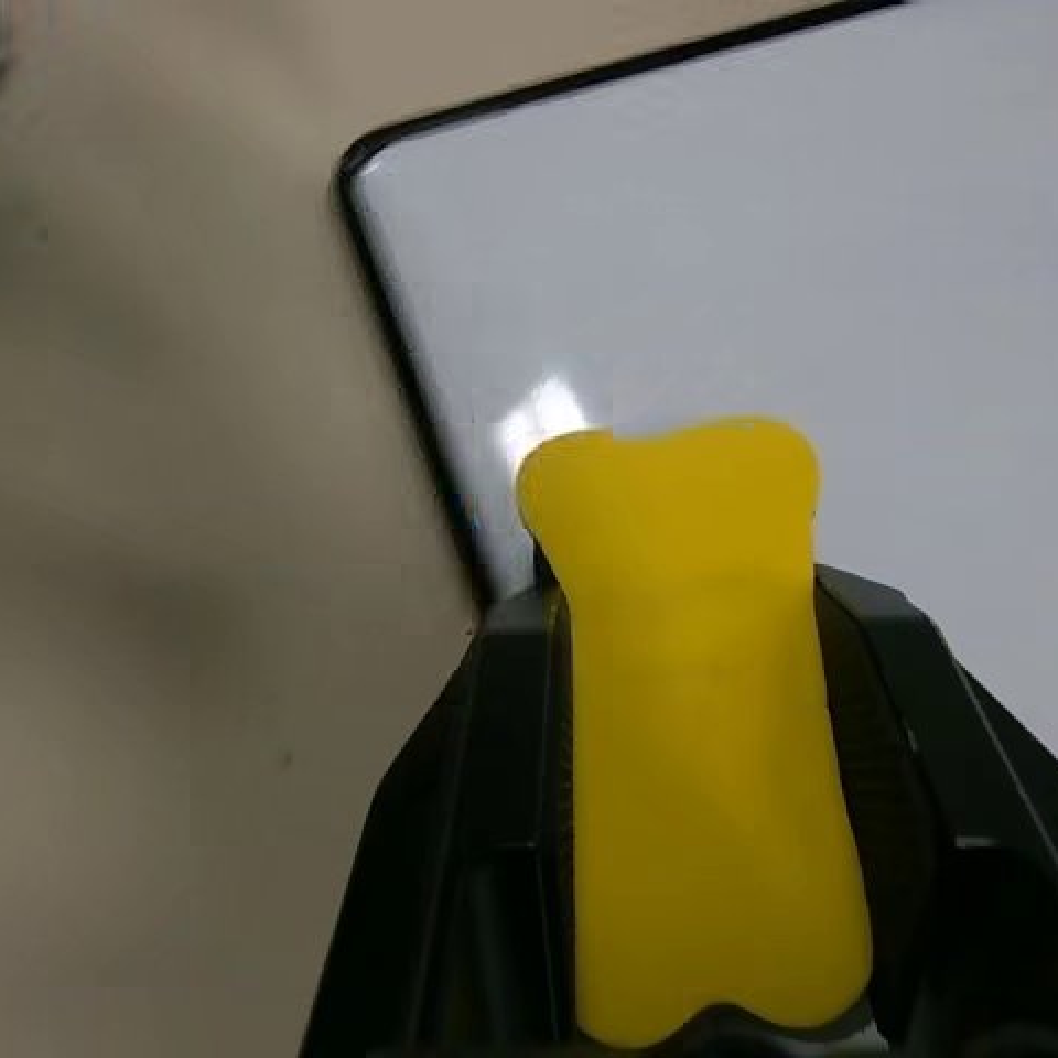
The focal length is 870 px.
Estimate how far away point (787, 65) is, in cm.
14.0
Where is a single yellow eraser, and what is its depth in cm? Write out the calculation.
Pixel: (695, 728)
Edges: (662, 435), (726, 1004)
Span in pixels = sqrt((726 - 662)**2 + (1004 - 435)**2) = 573 px
Physical span ~ 5.9 cm
Distance = focal length * physical span / span in pixels = 870 * 5.9 / 573 = 9.0 cm
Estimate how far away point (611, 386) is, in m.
0.117
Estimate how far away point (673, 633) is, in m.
0.090
